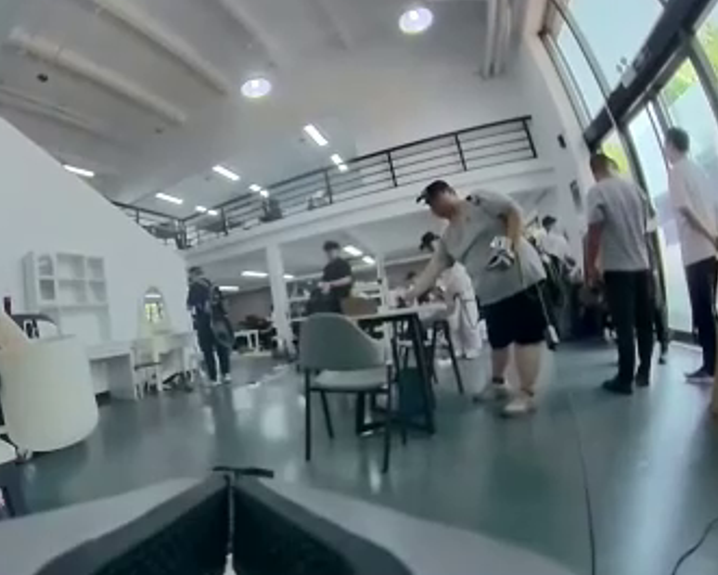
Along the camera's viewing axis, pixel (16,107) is 390 cm out.
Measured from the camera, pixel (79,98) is 475 cm away.
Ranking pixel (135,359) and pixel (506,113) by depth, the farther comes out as pixel (506,113).
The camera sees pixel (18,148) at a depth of 229 cm.
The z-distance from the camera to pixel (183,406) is 278 cm.
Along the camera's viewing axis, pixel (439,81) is 640 cm out.
